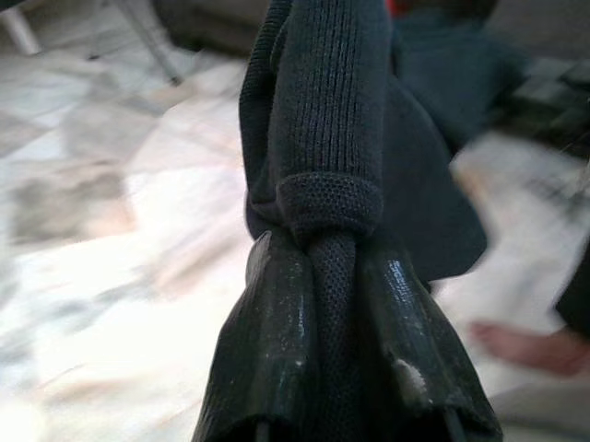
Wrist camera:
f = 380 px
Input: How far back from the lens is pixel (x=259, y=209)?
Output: It's roughly 10.8 centimeters from the lens.
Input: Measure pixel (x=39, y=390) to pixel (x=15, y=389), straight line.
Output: Just about 5.1 centimeters.
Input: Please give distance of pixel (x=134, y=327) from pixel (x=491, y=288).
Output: The distance is about 90.2 centimeters.
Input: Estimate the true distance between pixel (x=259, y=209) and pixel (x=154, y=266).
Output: Somewhere around 92.9 centimeters.
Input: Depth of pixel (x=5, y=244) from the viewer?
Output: The depth is 98.2 centimeters.
